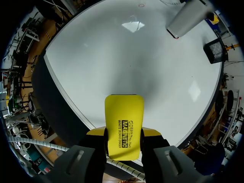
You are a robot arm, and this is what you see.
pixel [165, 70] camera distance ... 0.164 m
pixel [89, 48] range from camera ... 0.164 m
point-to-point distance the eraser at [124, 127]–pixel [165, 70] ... 0.152 m
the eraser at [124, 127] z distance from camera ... 0.100 m
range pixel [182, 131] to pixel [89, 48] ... 0.345 m
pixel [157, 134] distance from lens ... 0.086 m
